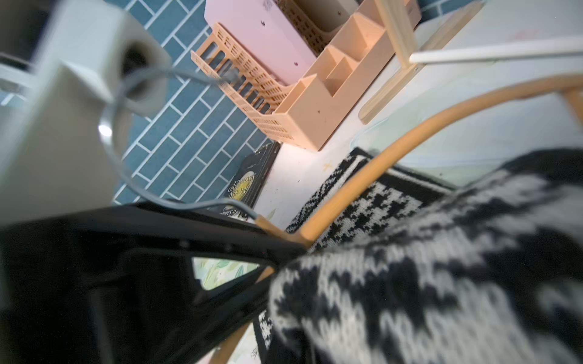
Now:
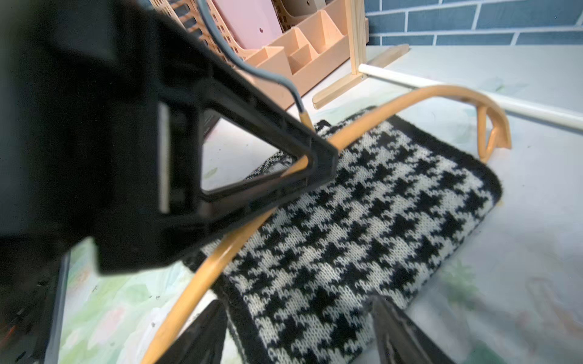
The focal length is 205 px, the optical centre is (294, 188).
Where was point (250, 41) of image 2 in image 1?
[289, 77]
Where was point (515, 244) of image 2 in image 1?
out of view
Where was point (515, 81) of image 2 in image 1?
out of view
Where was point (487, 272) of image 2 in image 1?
out of view
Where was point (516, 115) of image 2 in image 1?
out of view
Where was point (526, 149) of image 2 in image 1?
out of view
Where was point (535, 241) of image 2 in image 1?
out of view
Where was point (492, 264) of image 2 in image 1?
out of view
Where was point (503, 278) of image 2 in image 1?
out of view
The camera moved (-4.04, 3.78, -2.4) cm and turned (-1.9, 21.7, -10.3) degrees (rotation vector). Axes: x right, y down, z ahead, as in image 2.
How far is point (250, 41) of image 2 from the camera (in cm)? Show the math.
In image 1: (289, 77)
Lens distortion: small, but non-square pixels can throw off triangulation
Depth ≈ 46.0 cm
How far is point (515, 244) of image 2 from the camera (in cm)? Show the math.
In image 1: out of view, so can't triangulate
Depth ≈ 16.4 cm
